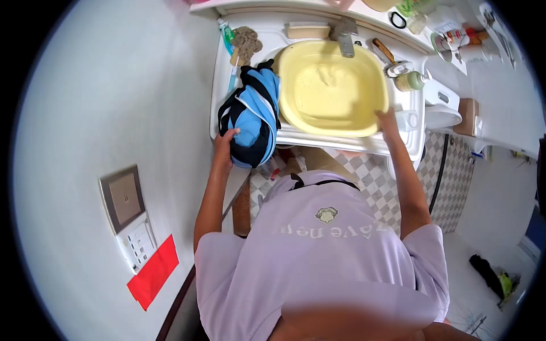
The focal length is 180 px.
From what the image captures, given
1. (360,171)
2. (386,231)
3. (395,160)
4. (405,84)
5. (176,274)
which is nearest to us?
(386,231)

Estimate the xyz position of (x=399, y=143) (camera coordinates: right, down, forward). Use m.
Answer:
(0.313, -0.093, 0.394)

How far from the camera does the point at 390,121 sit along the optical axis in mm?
426

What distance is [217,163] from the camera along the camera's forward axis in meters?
0.424

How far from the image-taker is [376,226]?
229 mm

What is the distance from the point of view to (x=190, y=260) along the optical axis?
0.382m

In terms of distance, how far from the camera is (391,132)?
1.349ft

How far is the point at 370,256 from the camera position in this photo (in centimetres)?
19.1

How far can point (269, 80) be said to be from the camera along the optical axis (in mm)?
434

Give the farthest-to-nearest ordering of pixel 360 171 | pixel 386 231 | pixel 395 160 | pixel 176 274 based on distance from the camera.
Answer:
pixel 360 171
pixel 395 160
pixel 176 274
pixel 386 231

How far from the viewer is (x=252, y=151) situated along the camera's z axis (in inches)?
16.78

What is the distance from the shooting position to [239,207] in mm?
1526

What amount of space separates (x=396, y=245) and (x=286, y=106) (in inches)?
17.61

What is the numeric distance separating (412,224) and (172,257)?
563 mm

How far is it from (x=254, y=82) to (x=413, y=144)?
62.7cm

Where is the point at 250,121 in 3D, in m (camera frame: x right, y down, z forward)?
(-0.085, -0.148, 0.437)

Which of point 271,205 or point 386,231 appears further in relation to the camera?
point 271,205

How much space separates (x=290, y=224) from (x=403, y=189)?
0.319 metres

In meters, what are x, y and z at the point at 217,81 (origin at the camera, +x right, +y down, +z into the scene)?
(-0.220, -0.319, 0.490)

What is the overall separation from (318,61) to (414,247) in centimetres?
63.8

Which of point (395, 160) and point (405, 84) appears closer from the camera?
point (395, 160)

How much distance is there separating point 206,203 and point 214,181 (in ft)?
0.193
